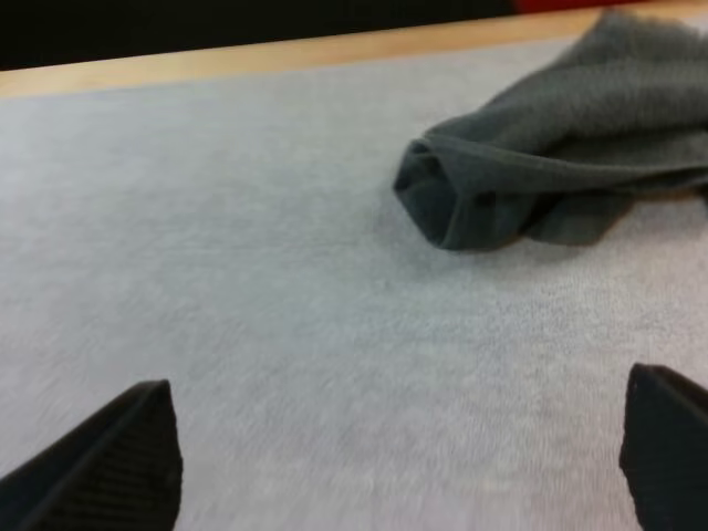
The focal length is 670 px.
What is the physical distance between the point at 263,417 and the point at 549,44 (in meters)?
0.365

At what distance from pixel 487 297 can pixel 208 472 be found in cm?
21.0

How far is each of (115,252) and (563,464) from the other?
381mm

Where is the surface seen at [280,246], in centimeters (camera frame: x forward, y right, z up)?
(51.1, -6.2, 2.3)

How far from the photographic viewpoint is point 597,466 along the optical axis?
365mm

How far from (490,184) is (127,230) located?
31.0 cm

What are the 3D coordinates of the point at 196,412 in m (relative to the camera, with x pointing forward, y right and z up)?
(0.454, -0.111, -0.092)

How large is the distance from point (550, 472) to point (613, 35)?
276mm

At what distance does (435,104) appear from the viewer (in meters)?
0.543

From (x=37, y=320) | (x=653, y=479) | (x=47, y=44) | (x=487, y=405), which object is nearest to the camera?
(x=653, y=479)

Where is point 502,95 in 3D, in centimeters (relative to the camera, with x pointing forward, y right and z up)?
(44.8, 9.3, 12.0)

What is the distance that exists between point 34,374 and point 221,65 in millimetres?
327

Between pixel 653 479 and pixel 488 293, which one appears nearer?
pixel 653 479

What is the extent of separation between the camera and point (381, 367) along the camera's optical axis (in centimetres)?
43.3

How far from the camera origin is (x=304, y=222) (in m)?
0.516

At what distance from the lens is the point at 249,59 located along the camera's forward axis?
64.1 cm

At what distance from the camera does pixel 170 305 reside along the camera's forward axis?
0.509 metres

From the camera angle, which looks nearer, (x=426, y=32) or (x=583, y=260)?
(x=583, y=260)

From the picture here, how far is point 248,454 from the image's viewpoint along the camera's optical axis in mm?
428

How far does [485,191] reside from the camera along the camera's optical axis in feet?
1.426

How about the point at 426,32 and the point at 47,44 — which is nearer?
the point at 426,32

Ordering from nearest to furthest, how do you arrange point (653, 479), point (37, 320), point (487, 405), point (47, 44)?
point (653, 479) < point (487, 405) < point (37, 320) < point (47, 44)

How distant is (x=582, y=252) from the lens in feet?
1.432
